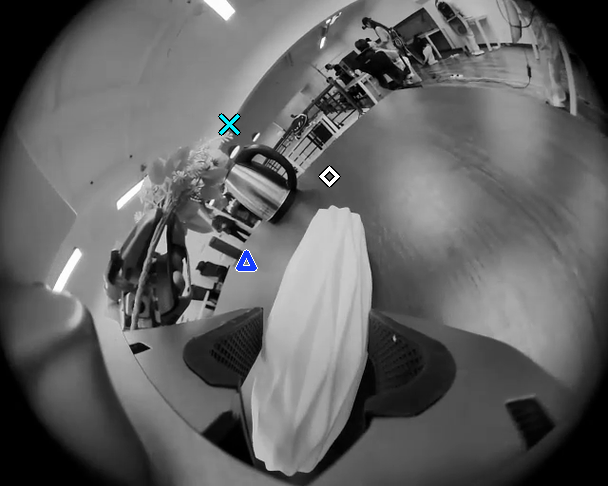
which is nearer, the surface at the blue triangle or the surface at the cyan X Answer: the surface at the blue triangle
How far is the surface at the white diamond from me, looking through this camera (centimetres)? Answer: 30.0 centimetres
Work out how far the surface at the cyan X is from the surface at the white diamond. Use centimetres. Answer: 356.0 centimetres
